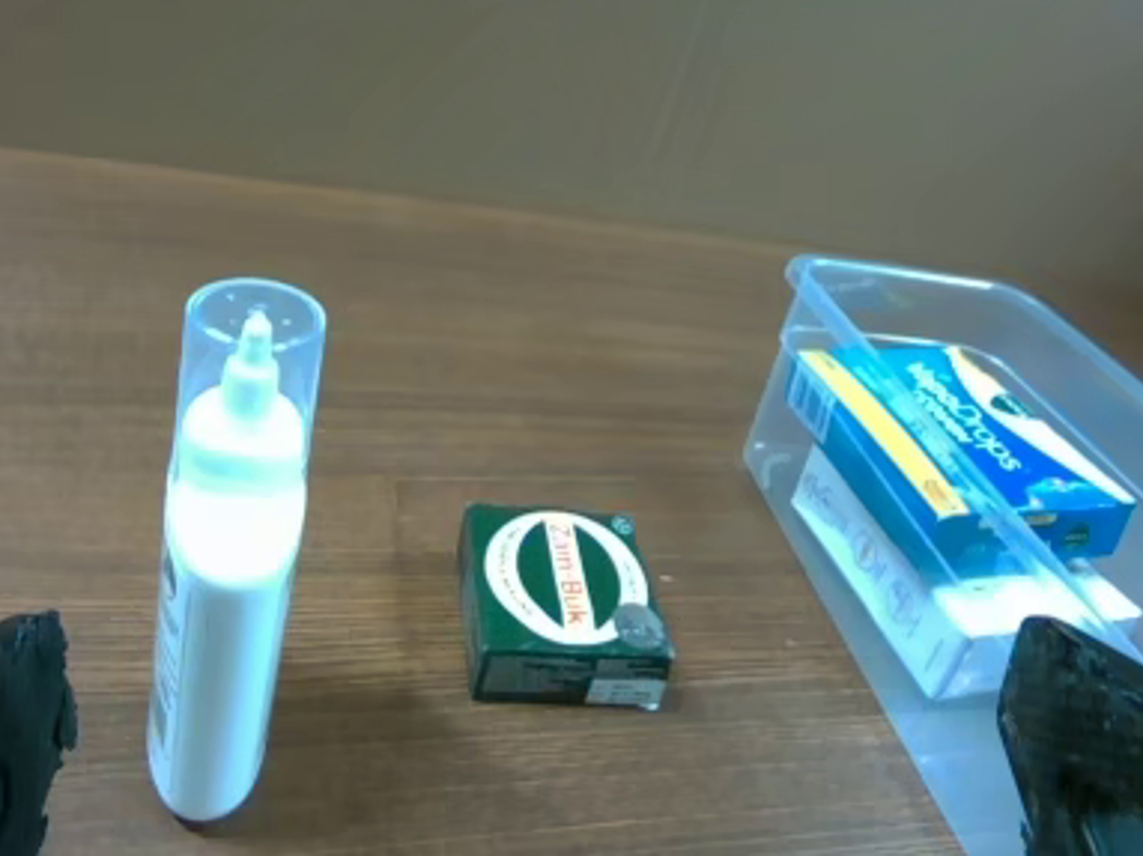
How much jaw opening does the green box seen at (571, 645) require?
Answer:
6.3 cm
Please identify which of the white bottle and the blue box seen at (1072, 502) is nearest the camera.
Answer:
the white bottle
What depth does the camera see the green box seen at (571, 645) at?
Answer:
29.9 cm
